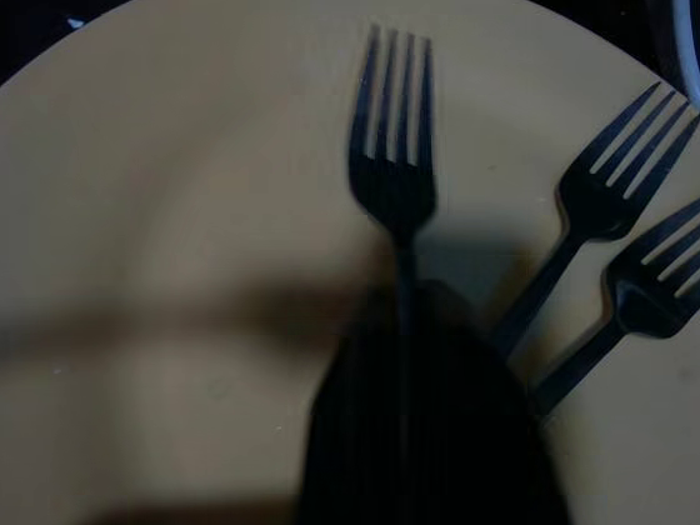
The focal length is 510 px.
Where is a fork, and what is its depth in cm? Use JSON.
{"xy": [646, 304], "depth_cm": 12.3}
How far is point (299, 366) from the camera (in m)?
0.098
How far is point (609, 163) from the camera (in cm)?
12.7
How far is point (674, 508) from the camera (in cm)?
11.3
